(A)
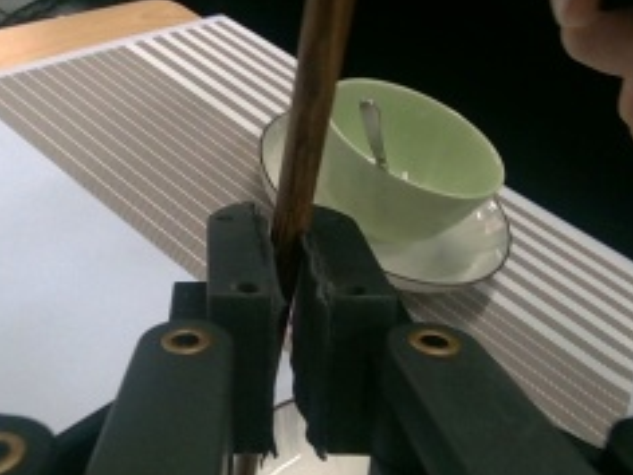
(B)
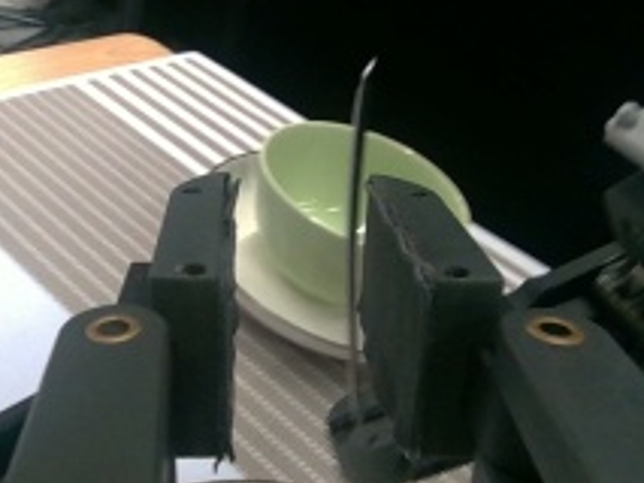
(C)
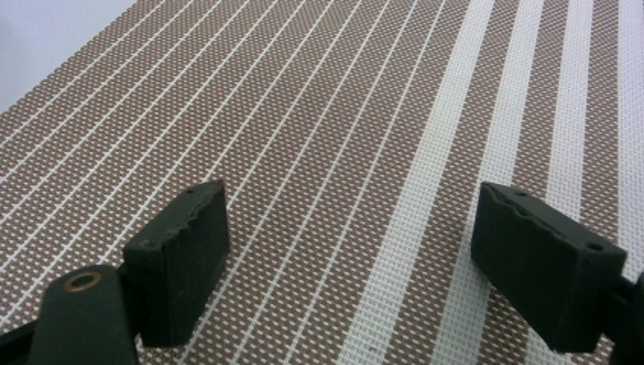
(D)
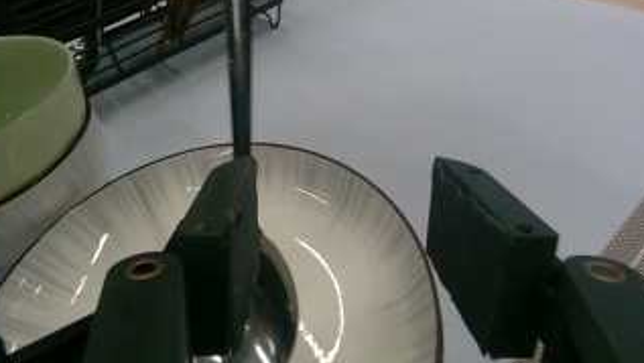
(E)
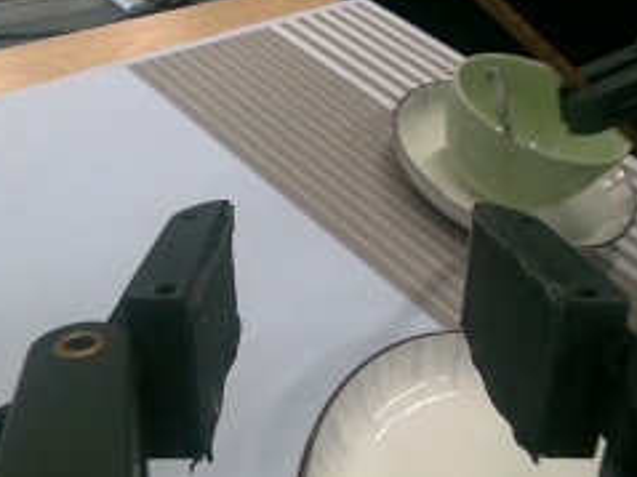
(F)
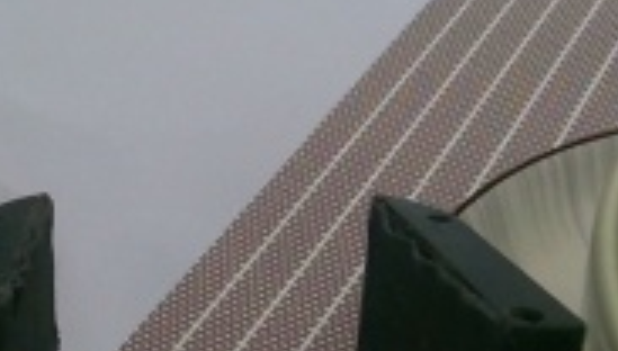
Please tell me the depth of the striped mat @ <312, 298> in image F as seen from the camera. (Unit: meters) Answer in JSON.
{"result_m": 0.193}
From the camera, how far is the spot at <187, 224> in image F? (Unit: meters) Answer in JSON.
{"result_m": 0.210}
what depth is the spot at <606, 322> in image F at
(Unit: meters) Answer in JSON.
{"result_m": 0.100}
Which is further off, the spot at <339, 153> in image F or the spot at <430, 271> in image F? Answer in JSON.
{"result": "spot at <339, 153> in image F"}
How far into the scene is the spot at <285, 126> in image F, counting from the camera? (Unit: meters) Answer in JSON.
{"result_m": 0.241}
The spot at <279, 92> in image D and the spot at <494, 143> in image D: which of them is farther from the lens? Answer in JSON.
{"result": "spot at <279, 92> in image D"}
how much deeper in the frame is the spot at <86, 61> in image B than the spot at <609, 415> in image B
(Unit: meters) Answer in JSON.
{"result_m": 0.491}
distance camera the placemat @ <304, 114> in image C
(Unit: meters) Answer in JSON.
{"result_m": 0.131}
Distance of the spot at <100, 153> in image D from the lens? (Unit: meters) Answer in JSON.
{"result_m": 0.231}
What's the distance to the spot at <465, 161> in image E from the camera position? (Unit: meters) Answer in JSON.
{"result_m": 0.385}
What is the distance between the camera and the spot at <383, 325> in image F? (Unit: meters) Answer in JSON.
{"result_m": 0.101}
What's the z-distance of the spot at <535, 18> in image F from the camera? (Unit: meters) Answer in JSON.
{"result_m": 0.283}
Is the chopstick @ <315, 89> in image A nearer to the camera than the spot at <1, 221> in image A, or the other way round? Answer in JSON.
{"result": "chopstick @ <315, 89> in image A"}
